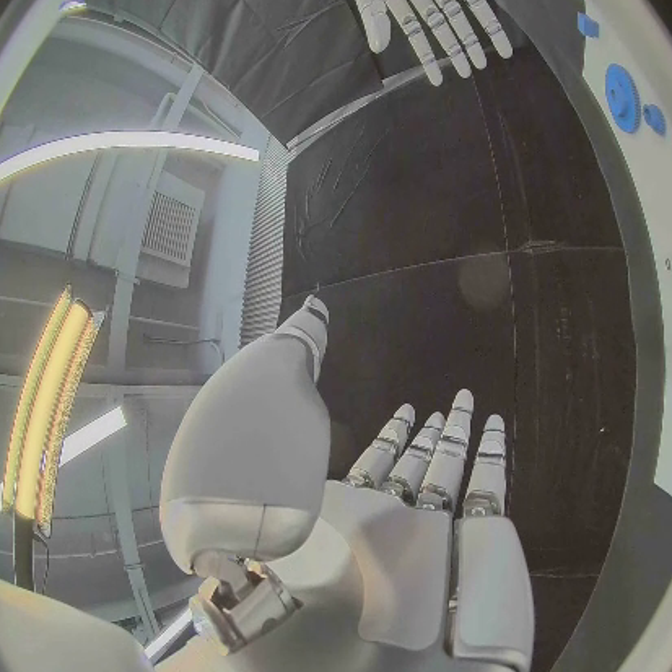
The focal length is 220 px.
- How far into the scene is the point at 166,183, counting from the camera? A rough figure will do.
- around 152 centimetres
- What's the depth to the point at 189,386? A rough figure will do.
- around 165 centimetres
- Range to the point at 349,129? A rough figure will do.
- around 101 centimetres
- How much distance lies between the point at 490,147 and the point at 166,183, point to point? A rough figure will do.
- around 237 centimetres
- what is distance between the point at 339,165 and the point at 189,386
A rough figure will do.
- around 176 centimetres
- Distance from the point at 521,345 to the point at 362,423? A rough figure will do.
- around 57 centimetres
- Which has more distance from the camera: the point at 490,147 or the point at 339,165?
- the point at 339,165
